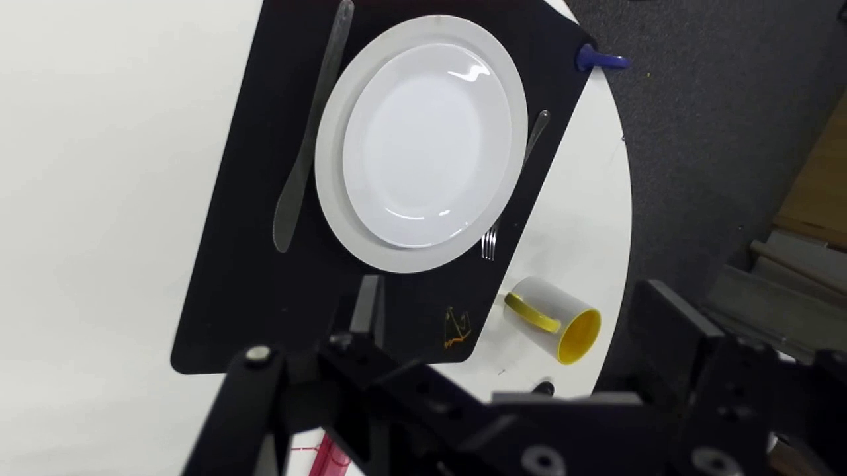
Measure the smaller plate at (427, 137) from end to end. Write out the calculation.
Actual span ≈ 18.9 cm
Opposite edges: (397, 245), (457, 45)
Span in the image = √((457 − 397)² + (245 − 45)²) = 209 px
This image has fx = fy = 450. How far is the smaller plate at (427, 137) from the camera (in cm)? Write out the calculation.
Depth = focal length × actual span ÷ span in the image = 450 × 18.9 ÷ 209 = 40.7 cm
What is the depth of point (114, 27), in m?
0.287
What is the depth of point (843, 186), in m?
3.004
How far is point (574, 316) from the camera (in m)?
0.551
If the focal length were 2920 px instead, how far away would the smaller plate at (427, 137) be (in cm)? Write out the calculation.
Depth = focal length × actual span ÷ span in the image = 2920 × 18.9 ÷ 209 = 264.1 cm
